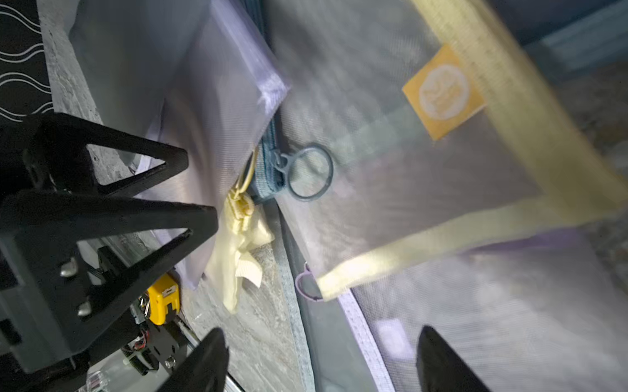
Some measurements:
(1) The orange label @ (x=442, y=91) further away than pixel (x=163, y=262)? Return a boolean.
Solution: False
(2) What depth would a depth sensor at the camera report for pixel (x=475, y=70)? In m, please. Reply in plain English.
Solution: It's roughly 0.09 m from the lens.
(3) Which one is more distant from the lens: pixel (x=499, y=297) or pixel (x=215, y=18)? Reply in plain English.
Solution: The farther one is pixel (x=215, y=18).
